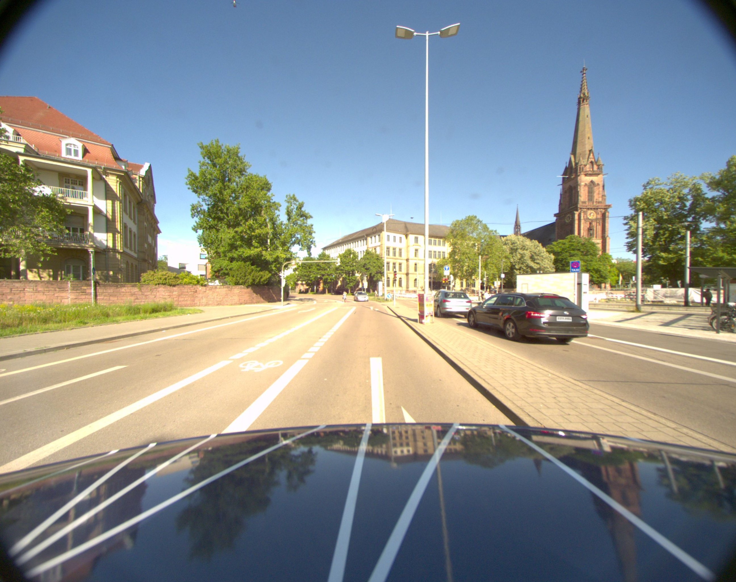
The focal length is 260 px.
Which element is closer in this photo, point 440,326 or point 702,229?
point 440,326

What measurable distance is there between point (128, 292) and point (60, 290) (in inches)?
144

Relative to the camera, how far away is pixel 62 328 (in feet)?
35.1

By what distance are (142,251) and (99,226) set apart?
11642 mm

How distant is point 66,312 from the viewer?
1242cm

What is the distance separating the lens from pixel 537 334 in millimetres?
6865

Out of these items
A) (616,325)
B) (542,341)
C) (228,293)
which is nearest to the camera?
(542,341)

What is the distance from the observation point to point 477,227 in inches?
2524

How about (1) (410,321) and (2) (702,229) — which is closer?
(1) (410,321)

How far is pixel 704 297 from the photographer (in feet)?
77.2

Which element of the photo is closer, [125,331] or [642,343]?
[642,343]

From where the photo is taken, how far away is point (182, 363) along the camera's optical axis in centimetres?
654

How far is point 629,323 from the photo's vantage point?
1351 centimetres

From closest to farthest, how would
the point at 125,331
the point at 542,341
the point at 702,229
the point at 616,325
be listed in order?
the point at 542,341 → the point at 125,331 → the point at 616,325 → the point at 702,229

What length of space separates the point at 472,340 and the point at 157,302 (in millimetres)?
21630

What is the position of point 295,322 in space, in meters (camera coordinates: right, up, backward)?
(-4.31, -1.63, -15.04)

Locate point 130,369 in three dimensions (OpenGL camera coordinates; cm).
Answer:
(-563, -177, -609)

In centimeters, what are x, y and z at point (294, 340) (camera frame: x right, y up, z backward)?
(-270, -166, -933)

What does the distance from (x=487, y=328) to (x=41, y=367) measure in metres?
12.7

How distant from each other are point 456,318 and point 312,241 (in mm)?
24841

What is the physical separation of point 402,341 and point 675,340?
9.36 metres

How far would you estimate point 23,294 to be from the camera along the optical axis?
706 inches

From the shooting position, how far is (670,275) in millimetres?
42176
